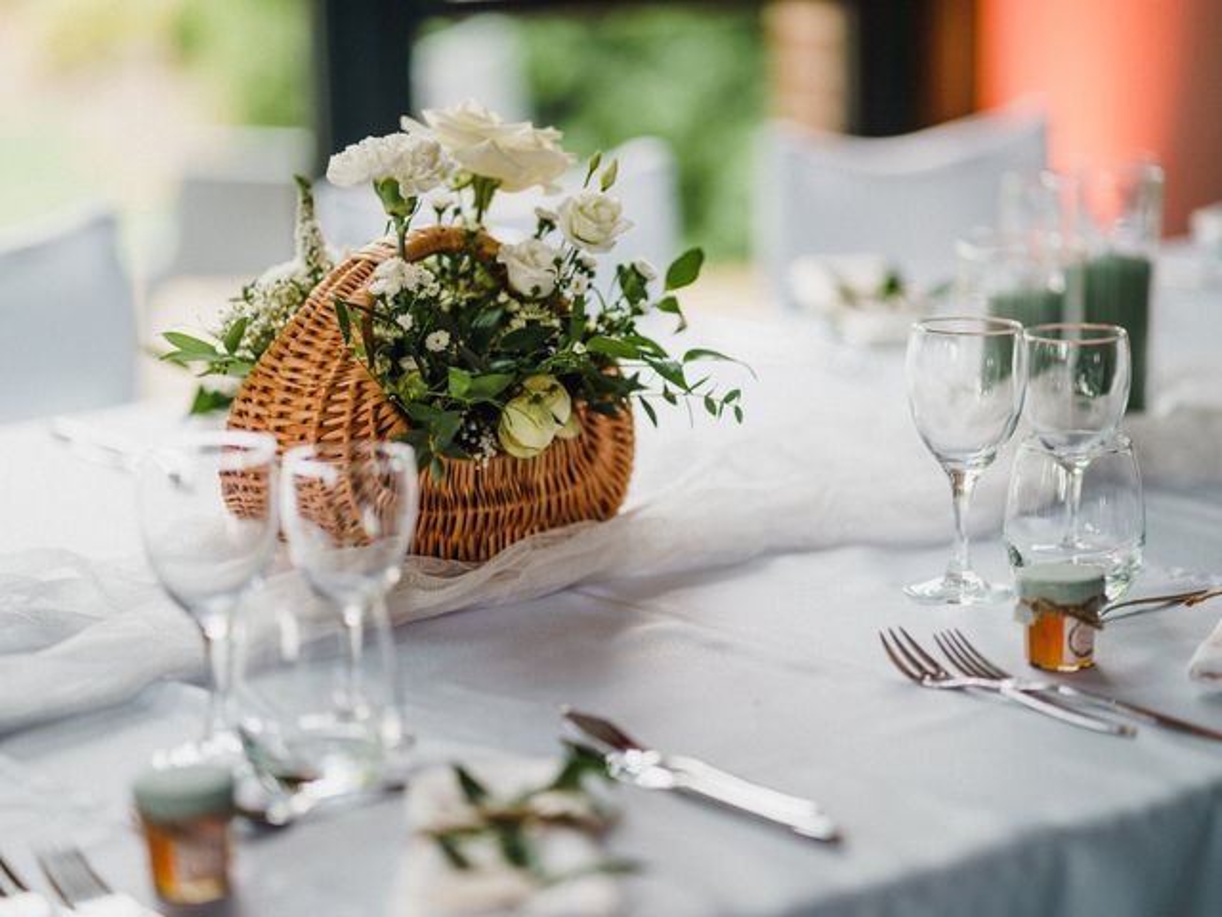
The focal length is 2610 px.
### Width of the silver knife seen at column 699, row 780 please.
Approximately 0.02 m.

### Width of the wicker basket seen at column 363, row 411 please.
Approximately 0.24 m.

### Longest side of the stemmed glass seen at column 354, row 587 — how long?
Approximately 0.18 m.

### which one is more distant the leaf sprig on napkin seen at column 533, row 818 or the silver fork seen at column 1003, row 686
The silver fork.

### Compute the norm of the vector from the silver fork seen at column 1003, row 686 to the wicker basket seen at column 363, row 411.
Approximately 0.44 m.

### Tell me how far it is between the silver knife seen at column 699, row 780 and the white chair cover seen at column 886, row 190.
Approximately 2.00 m.

